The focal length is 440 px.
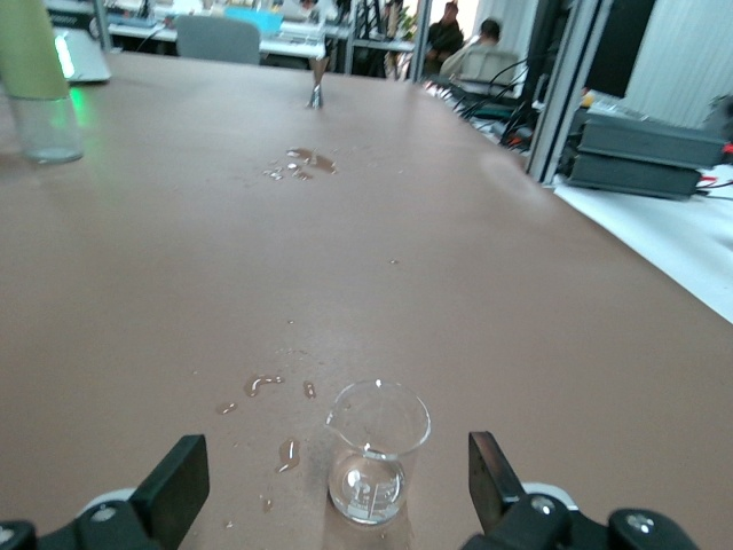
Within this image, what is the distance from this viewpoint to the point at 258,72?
1.545 metres

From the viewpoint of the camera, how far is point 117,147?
70.3cm

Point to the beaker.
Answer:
(376, 449)

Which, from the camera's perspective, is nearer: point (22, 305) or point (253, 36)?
point (22, 305)

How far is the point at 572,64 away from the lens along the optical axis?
687 millimetres

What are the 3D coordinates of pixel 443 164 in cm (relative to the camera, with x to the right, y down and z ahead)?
(14.0, -21.1, 83.2)

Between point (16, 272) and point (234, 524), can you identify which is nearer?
point (234, 524)

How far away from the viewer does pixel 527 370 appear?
1.167ft

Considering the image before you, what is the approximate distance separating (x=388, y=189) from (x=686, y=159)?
1.900 feet

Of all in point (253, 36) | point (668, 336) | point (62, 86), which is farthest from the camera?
point (253, 36)

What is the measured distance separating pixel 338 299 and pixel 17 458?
0.248 metres

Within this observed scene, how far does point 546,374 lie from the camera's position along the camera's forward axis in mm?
354

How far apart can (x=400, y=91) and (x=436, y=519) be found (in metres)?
1.540

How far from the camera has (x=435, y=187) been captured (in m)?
0.715

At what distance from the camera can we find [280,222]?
534 millimetres

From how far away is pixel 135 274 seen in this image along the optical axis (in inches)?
15.95

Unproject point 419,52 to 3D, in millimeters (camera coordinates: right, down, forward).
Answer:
(197, -874, 1715)

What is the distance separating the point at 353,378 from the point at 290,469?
86 mm
